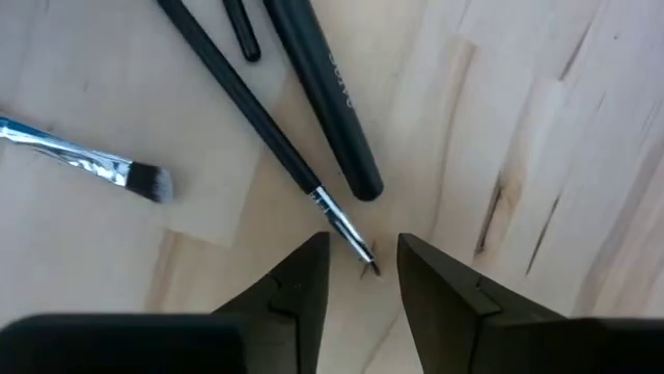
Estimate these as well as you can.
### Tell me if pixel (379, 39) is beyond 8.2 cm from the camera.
Yes.

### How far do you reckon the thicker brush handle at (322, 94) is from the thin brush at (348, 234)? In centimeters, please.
Just about 4.4 cm.

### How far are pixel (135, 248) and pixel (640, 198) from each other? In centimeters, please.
Close to 17.2 cm.

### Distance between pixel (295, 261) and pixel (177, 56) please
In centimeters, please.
~6.9 cm

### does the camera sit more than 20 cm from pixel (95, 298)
No.

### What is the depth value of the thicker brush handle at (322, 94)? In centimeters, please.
The depth is 9.5 cm.

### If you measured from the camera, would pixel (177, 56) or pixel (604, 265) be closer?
Pixel (177, 56) sits closer.

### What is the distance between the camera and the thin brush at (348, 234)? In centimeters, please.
It's 10.9 cm away.

